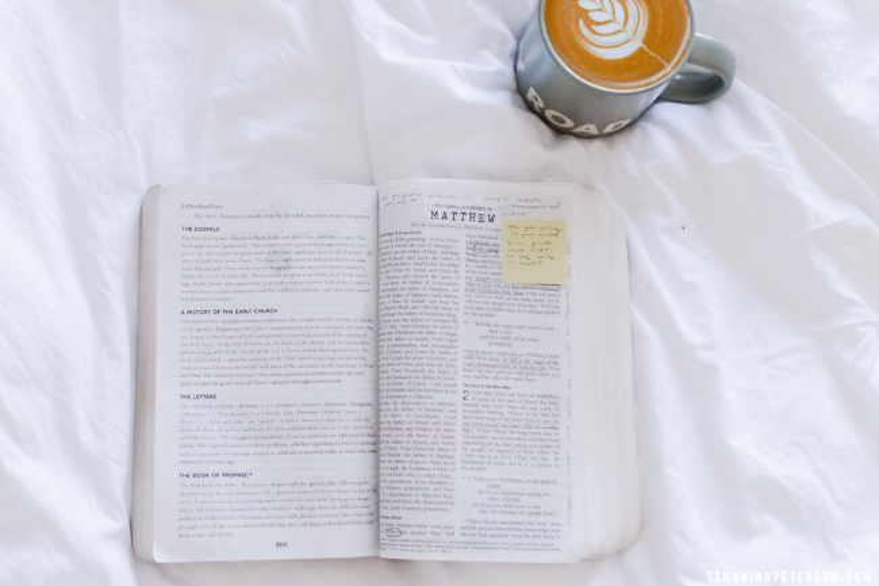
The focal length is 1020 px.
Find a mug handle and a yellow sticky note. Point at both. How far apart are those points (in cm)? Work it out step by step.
Mug handle: pixel (703, 80), depth ≈ 61.4 cm
Yellow sticky note: pixel (534, 251), depth ≈ 59.9 cm
Offset across the image ≈ 14.5 cm
Depth offset = 61.4 - 59.9 = 1.5 cm
Straight-line distance = √(offset across the image² + depth offset²) = √(14.5² + 1.5²) = 14.6 cm
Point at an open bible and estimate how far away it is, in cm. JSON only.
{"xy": [384, 375], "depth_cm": 58.2}
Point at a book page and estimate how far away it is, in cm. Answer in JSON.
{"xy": [473, 376], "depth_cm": 58.6}
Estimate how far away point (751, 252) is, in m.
0.61
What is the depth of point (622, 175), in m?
0.62
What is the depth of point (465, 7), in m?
0.61
